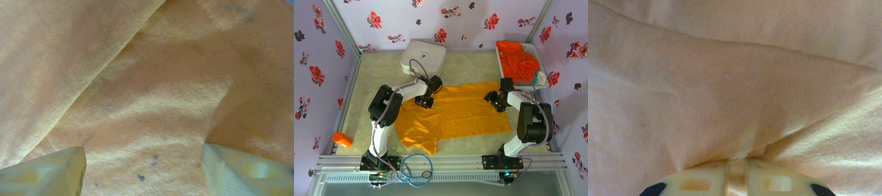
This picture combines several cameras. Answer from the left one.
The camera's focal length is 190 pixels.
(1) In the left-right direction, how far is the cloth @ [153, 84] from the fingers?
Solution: right: 0.5 centimetres
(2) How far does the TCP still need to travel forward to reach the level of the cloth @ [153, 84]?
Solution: approx. 1.5 centimetres
